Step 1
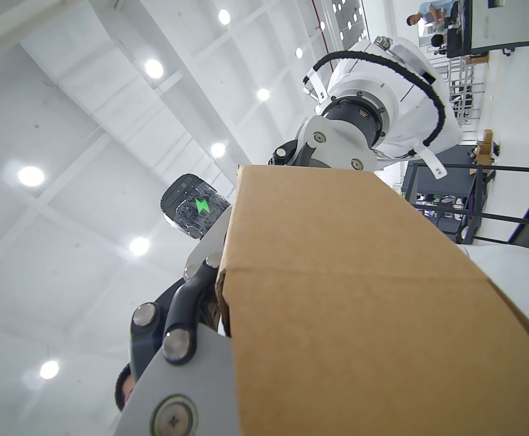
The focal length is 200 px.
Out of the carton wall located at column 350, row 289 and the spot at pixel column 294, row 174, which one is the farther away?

The spot at pixel column 294, row 174.

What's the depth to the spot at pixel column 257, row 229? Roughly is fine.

About 8 centimeters.

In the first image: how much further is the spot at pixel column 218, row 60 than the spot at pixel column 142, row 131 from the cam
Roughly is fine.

About 67 centimeters.

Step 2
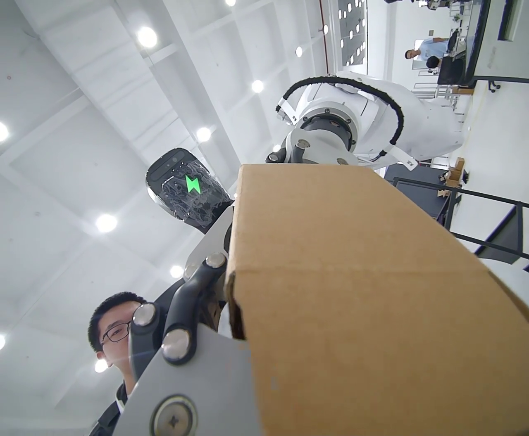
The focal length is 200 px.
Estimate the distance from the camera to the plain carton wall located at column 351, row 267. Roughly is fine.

About 6 centimeters.

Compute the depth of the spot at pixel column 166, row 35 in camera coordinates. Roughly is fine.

About 299 centimeters.

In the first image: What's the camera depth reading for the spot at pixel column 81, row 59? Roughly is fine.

About 243 centimeters.

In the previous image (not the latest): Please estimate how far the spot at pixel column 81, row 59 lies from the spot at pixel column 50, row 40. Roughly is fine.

About 39 centimeters.

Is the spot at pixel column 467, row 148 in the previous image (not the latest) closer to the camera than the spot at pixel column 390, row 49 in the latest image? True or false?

True.

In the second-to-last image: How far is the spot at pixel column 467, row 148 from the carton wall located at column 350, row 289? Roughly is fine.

About 488 centimeters.

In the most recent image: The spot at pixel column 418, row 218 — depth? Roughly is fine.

About 8 centimeters.

